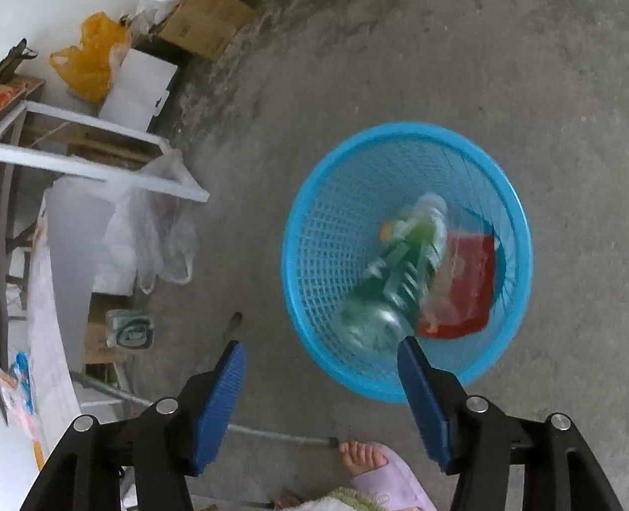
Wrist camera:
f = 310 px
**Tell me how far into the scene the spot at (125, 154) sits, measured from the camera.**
approximately 115.4 centimeters

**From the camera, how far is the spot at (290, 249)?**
approximately 33.2 centimeters

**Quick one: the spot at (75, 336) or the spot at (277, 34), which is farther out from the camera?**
the spot at (277, 34)

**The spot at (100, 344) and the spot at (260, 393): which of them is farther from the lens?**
the spot at (100, 344)

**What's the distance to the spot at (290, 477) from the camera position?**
approximately 58.2 centimeters

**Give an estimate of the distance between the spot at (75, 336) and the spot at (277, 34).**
approximately 102.9 centimeters

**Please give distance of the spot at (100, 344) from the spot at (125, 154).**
approximately 84.8 centimeters

